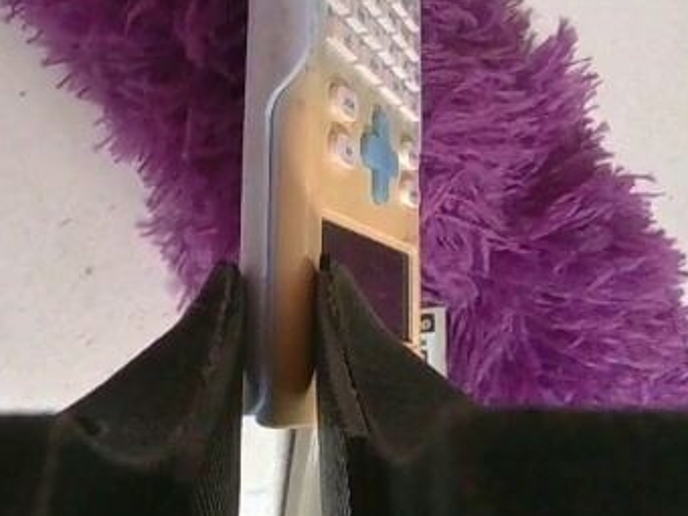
I'd like the distance from the camera to the spot at 363,241. Use centimetres. 16.3
Which sits in front relative to the camera, the spot at 162,47 or the spot at 614,314? spot at 162,47
Measure the straight-line distance from the spot at 614,314 to the spot at 162,47. Use centimetres. 16.5
Calculate the distance from the spot at 152,128 to the spot at 557,5. Use centimetres. 19.4
For the spot at 98,284 and the spot at 152,128, how much farther from the camera is the first (centimetres)? 3.5
camera to the spot at 146,219 distance pls
Use centimetres. 23.8
